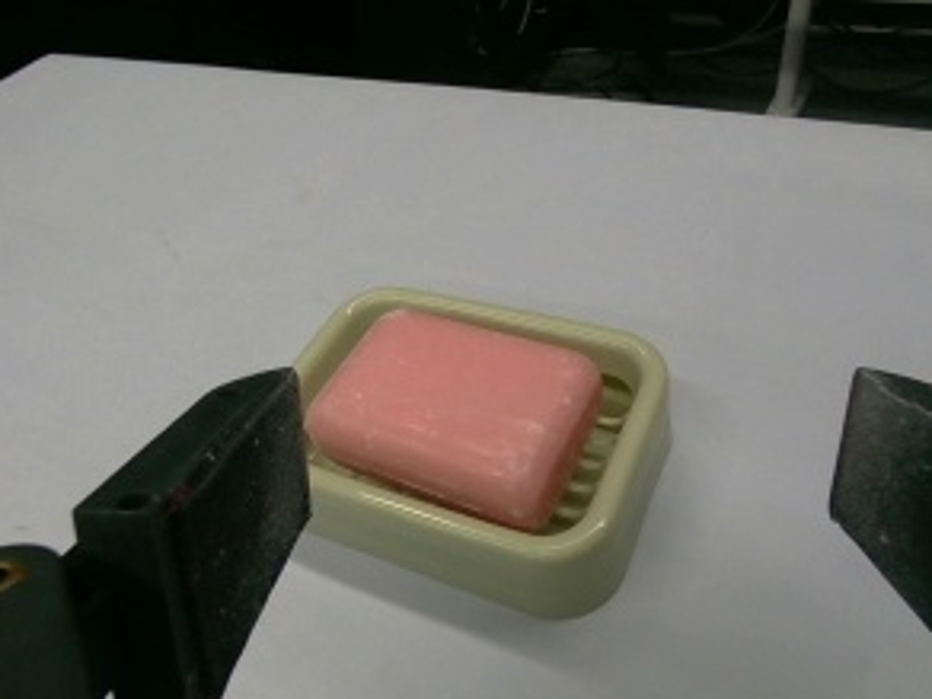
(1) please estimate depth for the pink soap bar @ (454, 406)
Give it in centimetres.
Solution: Approximately 20cm.
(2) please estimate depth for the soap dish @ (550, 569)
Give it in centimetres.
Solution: Approximately 18cm.
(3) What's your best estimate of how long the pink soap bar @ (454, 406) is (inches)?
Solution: 3in end to end.
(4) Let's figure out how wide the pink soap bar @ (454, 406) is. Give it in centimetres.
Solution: 5cm
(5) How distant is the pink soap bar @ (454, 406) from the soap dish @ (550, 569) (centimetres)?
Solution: About 5cm, straight-line.
